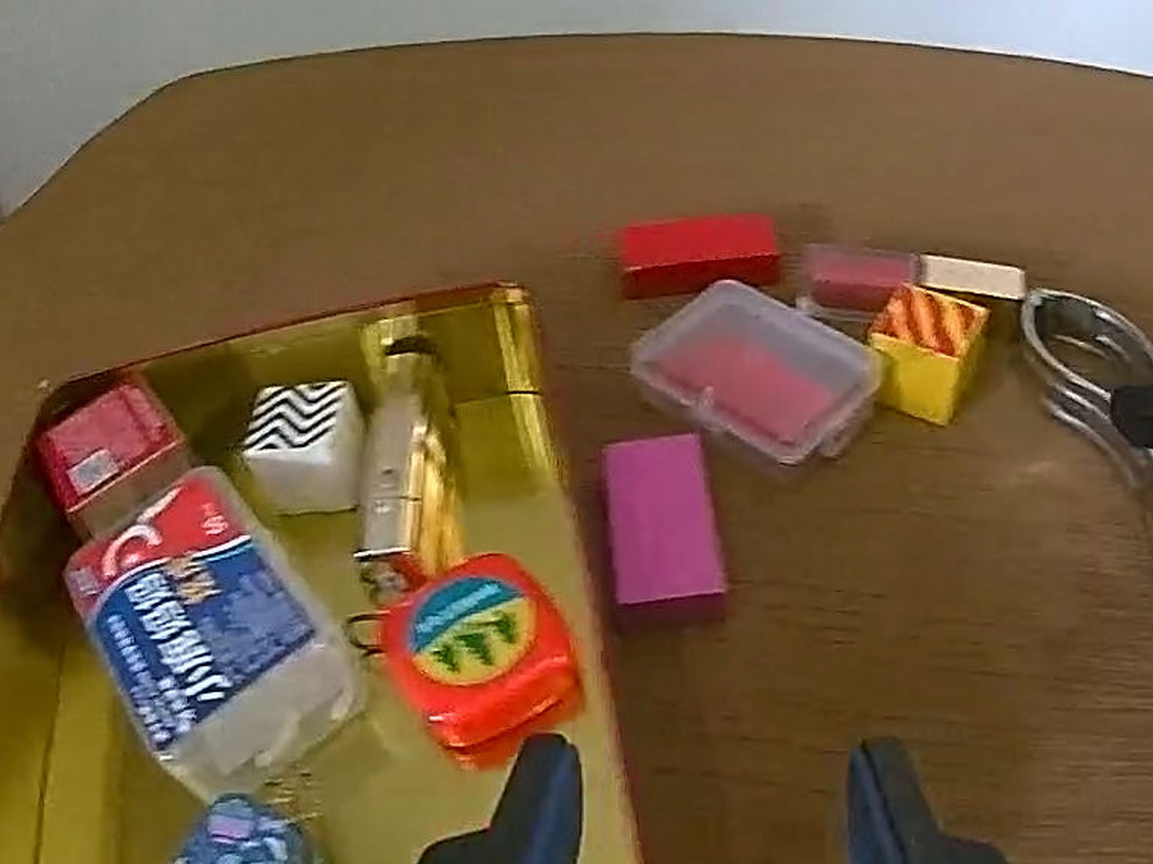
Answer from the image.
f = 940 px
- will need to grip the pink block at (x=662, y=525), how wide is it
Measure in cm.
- It's about 3.1 centimetres across.
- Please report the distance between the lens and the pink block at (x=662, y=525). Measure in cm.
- Maybe 26.9 centimetres.
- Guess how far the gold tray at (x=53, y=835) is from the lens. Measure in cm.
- Approximately 20.7 centimetres.
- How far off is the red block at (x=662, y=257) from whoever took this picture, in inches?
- Somewhere near 13.7 inches.
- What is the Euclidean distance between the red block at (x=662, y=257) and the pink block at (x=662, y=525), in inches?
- Close to 5.0 inches.
